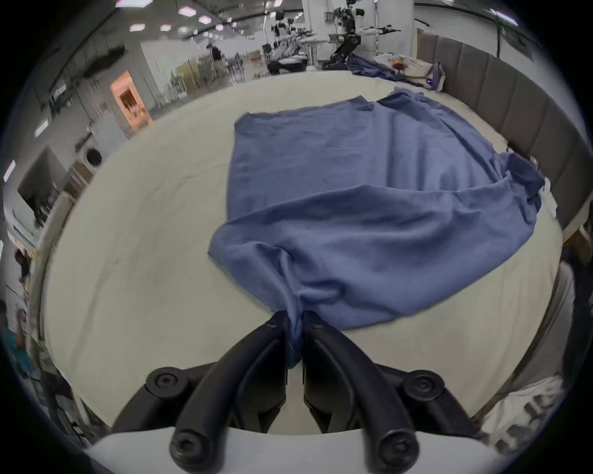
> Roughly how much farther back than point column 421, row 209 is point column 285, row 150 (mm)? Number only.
89
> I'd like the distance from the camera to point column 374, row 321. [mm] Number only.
106
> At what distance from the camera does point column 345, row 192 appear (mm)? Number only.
131
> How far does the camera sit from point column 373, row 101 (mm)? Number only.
311
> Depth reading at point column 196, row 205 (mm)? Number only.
183
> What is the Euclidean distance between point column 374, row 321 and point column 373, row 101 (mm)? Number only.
458
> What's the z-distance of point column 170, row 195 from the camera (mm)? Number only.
202
